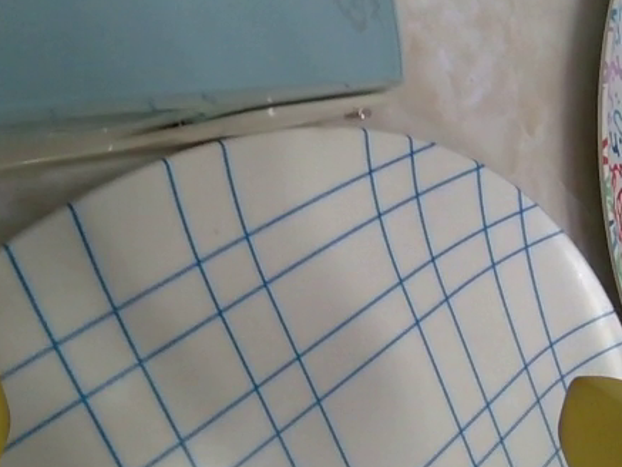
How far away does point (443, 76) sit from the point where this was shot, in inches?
6.6 in
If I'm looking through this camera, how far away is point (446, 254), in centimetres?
16.8 cm
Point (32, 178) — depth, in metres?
0.105 m
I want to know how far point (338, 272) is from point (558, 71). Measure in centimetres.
11.8 cm
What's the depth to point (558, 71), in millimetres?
199 mm
